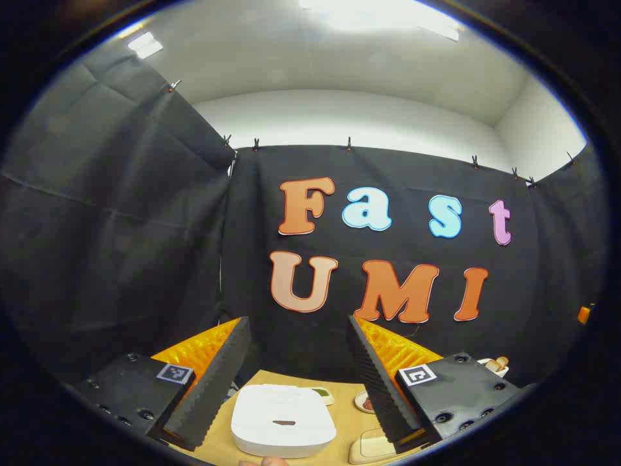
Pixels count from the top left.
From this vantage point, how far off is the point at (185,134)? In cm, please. 69.2 centimeters
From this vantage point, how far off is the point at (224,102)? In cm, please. 159.2 centimeters
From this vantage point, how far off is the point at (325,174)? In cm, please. 101.3 centimeters
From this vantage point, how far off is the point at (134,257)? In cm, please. 48.3 centimeters
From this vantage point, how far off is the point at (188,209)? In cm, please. 78.0 centimeters
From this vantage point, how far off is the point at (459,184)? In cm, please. 84.5 centimeters
